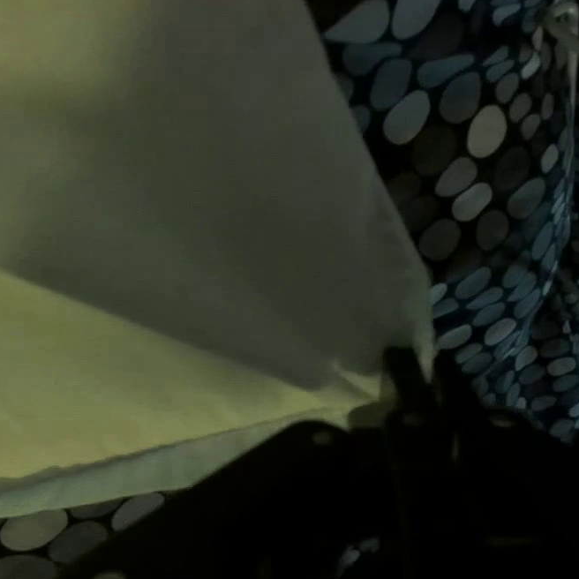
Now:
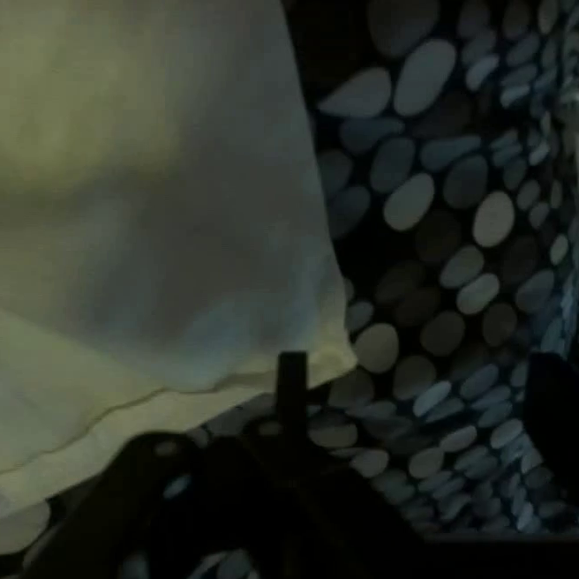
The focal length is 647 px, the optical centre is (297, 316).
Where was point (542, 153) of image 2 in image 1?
[533, 67]
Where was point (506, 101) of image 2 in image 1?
[497, 19]
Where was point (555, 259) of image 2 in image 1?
[545, 168]
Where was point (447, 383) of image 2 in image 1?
[443, 285]
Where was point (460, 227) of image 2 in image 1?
[455, 140]
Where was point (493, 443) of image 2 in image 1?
[487, 341]
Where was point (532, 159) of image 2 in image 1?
[524, 73]
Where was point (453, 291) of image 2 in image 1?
[448, 200]
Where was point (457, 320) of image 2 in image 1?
[453, 227]
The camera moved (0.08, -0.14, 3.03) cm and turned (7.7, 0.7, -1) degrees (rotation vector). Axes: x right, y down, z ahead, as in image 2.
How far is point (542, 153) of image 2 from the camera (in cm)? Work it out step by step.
In image 1: (533, 67)
Lens distortion: small
With the camera's turn undone = (533, 67) rotated by (-7.7, -0.7, 1) degrees = (518, 167)
Disparity in x = 518 - 542 = -24 px
Pixels from centre = 518 - 297 = 221 px
Depth = (focal length × move right - pixels from centre × move ahead) / disparity = (647 × 0.08 - 221 × 3.03) / (-24) = (51.76 - 669.63) / (-24) = -617.87 / (-24) = 25.7 cm
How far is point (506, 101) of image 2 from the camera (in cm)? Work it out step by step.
In image 1: (497, 19)
Lens distortion: small
With the camera's turn undone = (497, 19) rotated by (-7.7, -0.7, 1) degrees = (483, 123)
Disparity in x = 483 - 506 = -23 px
Pixels from centre = 483 - 297 = 186 px
Depth = (focal length × move right - pixels from centre × move ahead) / disparity = (647 × 0.08 - 186 × 3.03) / (-23) = (51.76 - 563.58) / (-23) = -511.82 / (-23) = 22.3 cm
